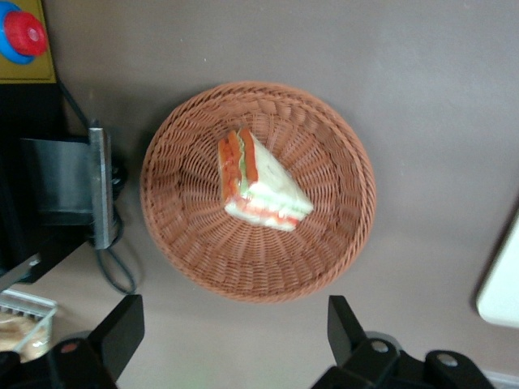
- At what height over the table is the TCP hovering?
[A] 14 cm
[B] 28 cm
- B
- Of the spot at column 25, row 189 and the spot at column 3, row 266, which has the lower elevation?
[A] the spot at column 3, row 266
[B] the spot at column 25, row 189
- B
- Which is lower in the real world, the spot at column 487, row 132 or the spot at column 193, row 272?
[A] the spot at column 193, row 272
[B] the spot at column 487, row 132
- B
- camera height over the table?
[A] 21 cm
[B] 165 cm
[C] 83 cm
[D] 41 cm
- D
